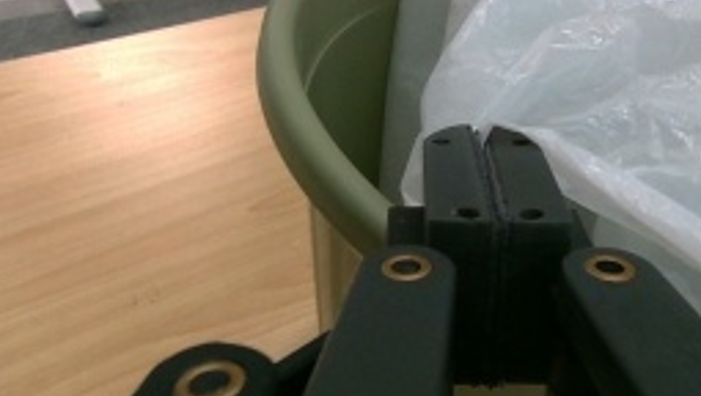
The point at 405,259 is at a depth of 3.0 inches.
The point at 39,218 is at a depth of 14.4 inches.
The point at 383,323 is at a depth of 2.6 inches.
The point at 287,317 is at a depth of 13.0 inches.
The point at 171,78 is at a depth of 18.4 inches.
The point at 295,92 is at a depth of 5.7 inches.
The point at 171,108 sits 17.4 inches from the camera.
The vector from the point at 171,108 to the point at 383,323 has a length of 15.9 inches.
